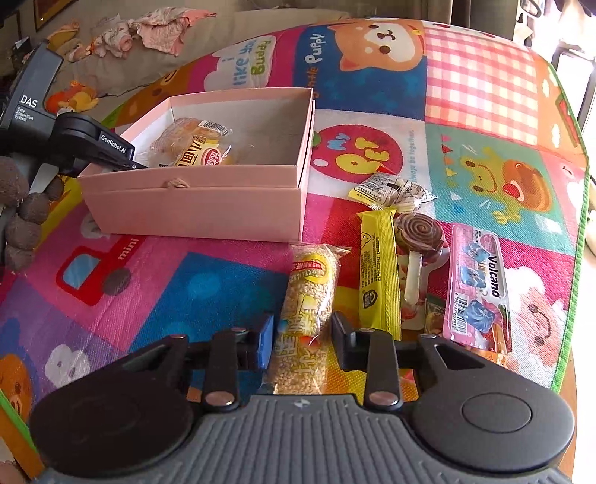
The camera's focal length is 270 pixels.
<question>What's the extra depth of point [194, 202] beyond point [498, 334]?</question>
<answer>64 millimetres</answer>
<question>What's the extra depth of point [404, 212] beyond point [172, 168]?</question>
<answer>56 millimetres</answer>
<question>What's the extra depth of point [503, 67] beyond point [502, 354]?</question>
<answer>158 millimetres</answer>
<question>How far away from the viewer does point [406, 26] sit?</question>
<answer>313 millimetres</answer>
